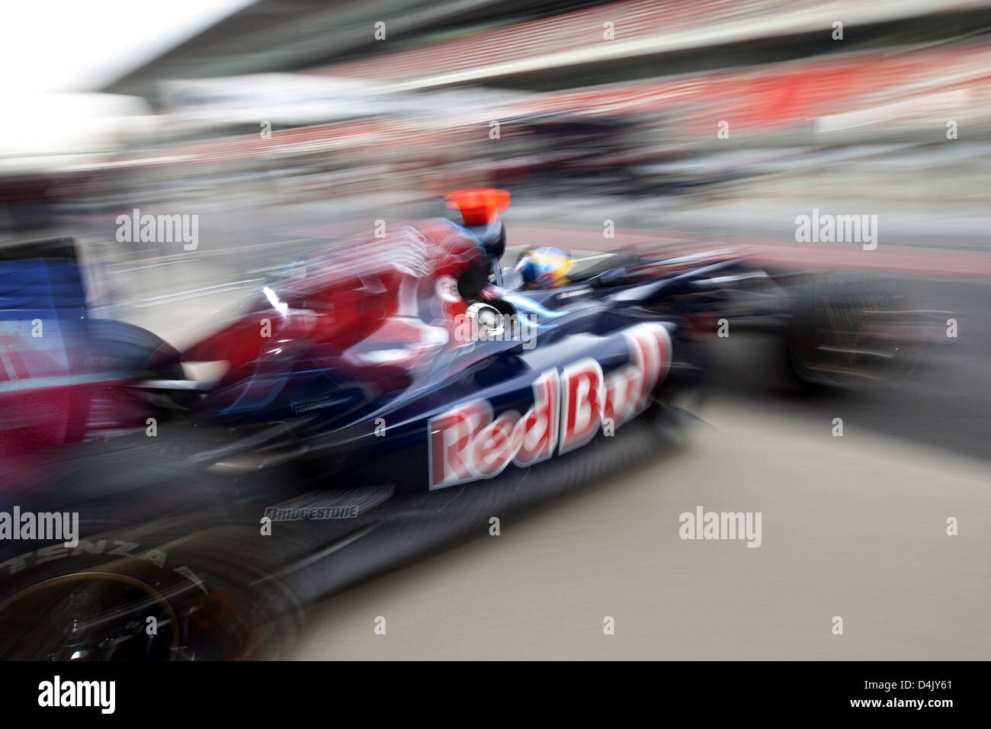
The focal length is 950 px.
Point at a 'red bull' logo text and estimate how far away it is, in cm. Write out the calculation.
Location: (548, 414)
Edges: (431, 469), (669, 356)
Size in pixels = √((669 − 431)² + (469 − 356)²) = 263 px
Real size ≈ 100.6 cm
Depth = focal length × real size / size in pixels = 950 × 100.6 / 263 = 363.4 cm
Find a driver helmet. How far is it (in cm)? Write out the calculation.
Location: (544, 267)
Edges: (512, 269), (574, 264)
Size in pixels = √((574 − 512)² + (269 − 264)²) = 62 px
Real size ≈ 28.9 cm
Depth = focal length × real size / size in pixels = 950 × 28.9 / 62 = 442.8 cm
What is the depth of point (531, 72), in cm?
492.8
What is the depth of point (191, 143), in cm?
393.0
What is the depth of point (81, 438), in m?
3.052
